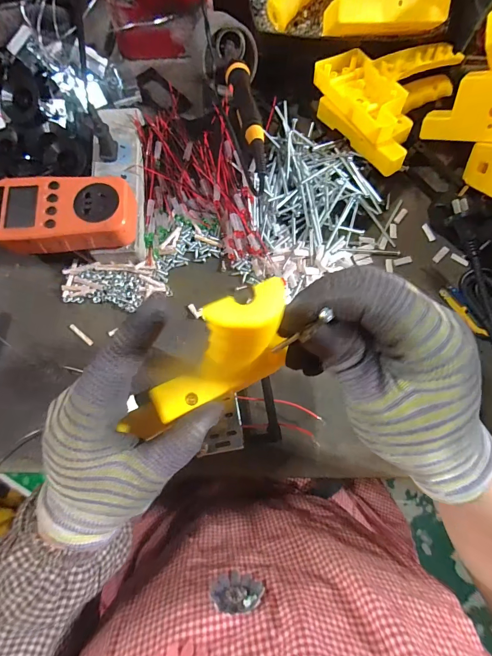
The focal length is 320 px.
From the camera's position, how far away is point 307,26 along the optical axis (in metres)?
0.36

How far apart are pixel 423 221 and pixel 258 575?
1.260 ft

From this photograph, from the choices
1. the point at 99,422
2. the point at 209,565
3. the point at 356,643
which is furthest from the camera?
the point at 209,565

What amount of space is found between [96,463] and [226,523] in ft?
0.61

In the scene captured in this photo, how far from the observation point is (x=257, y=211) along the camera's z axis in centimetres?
35.0

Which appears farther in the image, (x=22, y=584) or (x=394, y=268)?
(x=394, y=268)

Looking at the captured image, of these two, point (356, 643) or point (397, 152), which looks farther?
point (397, 152)

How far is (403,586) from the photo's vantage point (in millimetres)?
219

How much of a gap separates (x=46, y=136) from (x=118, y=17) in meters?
0.16

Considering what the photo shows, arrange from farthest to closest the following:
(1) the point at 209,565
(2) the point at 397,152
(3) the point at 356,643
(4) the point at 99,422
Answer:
(2) the point at 397,152, (1) the point at 209,565, (3) the point at 356,643, (4) the point at 99,422

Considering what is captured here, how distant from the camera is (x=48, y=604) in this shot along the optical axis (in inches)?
7.10

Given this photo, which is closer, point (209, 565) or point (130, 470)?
point (130, 470)

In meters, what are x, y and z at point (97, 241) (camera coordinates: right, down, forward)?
(-0.140, -0.081, 0.299)

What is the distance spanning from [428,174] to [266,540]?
16.86 inches

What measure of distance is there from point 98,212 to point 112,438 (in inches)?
8.34

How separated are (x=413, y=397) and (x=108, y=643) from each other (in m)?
0.24

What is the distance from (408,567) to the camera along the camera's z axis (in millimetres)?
247

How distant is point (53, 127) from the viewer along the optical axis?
355 millimetres

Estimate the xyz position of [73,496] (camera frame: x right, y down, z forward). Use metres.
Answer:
(-0.090, 0.088, 0.166)

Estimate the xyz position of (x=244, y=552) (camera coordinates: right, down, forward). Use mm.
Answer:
(-2, 182, 256)

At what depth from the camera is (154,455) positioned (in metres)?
0.18

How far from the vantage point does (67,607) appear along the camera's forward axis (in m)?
0.19

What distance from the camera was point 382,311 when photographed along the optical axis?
0.437ft
